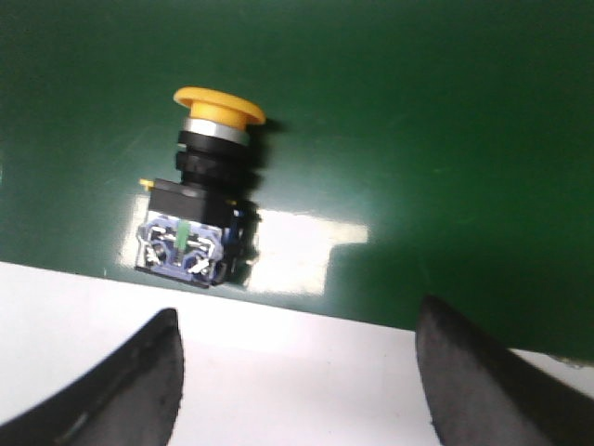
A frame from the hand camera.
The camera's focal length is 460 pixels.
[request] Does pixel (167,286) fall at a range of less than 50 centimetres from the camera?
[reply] yes
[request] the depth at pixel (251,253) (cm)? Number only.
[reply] 20.7
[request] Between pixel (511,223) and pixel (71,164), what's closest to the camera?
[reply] pixel (511,223)
